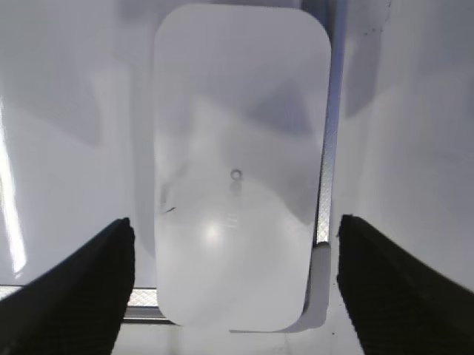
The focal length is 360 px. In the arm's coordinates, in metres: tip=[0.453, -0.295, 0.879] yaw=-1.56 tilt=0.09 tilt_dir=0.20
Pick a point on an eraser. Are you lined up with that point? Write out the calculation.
Eraser: pixel (241, 163)
Where the gripper would land: (235, 218)
Gap right in the image ≈ 0.002 m
Gap up in the image ≈ 0.022 m
Image right, in the arm's axes = (cos(yaw), sin(yaw)) = (cos(-1.56), sin(-1.56)) = (0.011, -1.000)
Image up, in the arm's axes = (-sin(yaw), cos(yaw)) = (1.000, 0.011)
Move = gap right · image right + gap up · image up = 0.002 · (0.011, -1.000) + 0.022 · (1.000, 0.011) = (0.022, -0.002) m
New position = tip + move = (0.453, -0.295) + (0.022, -0.002) = (0.475, -0.297) m
Length of the move = √(0.022² + (-0.002)²) = 0.022 m
Lined up (within 0.02 m)? 0.022 ≥ 0.02, so no
